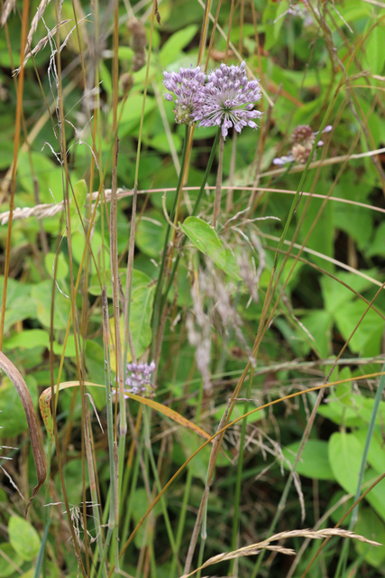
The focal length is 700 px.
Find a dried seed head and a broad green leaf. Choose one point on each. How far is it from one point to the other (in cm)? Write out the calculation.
Dried seed head: pixel (137, 34), depth ≈ 49.9 cm
Broad green leaf: pixel (142, 318), depth ≈ 45.1 cm
Offset in the image plane ≈ 20.0 cm
Depth offset = 49.9 − 45.1 = 4.8 cm
Straight-line distance = √(offset in the image plane² + depth offset²) = √(20.0² + 4.8²) = 20.6 cm
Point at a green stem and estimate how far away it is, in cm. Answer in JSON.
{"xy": [166, 244], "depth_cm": 44.2}
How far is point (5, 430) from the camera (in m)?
0.515
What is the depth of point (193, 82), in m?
0.376
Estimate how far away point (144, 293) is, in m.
0.461
